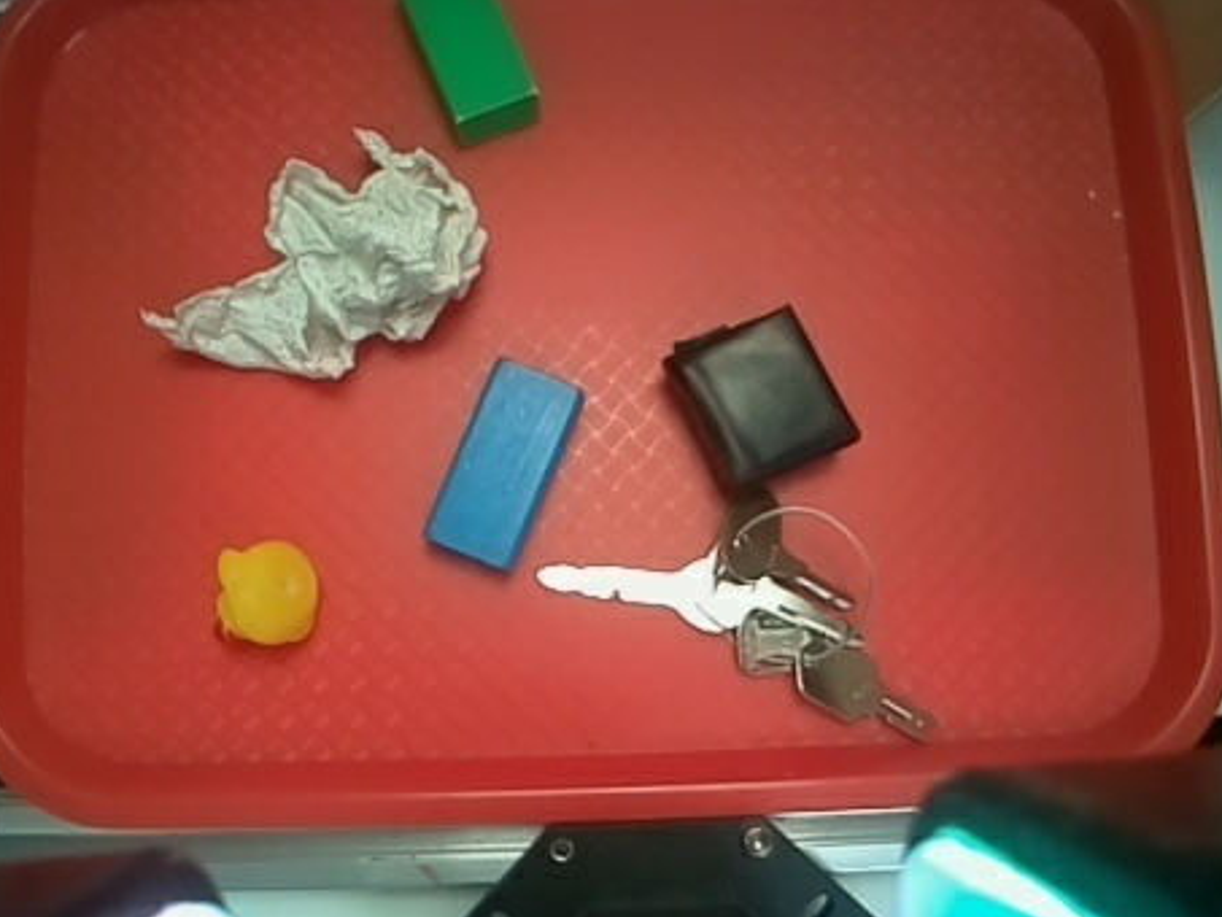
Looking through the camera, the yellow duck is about 292 millimeters away.
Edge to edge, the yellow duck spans 31 millimeters.
